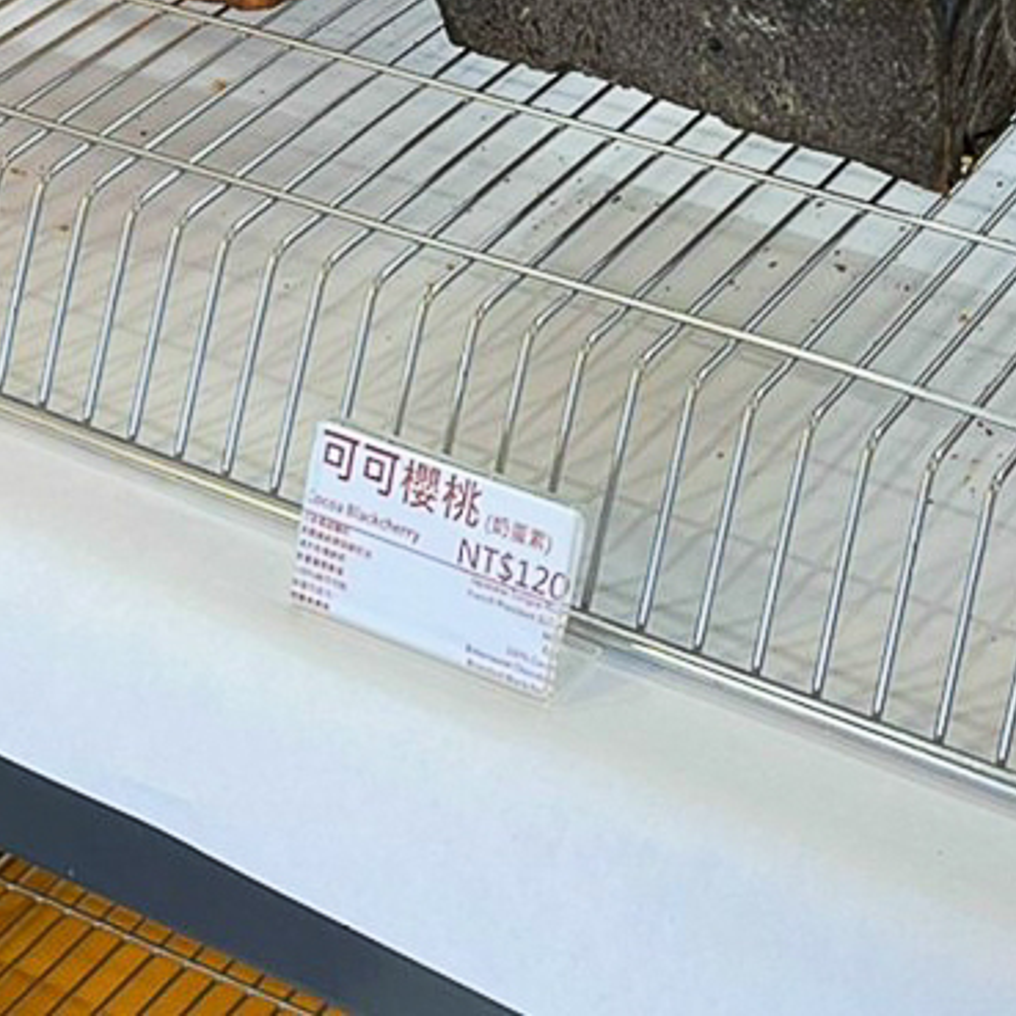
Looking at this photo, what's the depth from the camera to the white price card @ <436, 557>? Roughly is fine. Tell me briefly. Somewhere near 744 millimetres.
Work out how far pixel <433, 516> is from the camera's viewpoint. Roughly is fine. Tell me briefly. Pixel <433, 516> sits about 742 millimetres away.
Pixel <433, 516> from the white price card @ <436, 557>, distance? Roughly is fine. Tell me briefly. My estimate is 9 millimetres.
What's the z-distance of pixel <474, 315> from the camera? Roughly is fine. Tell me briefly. Around 833 millimetres.
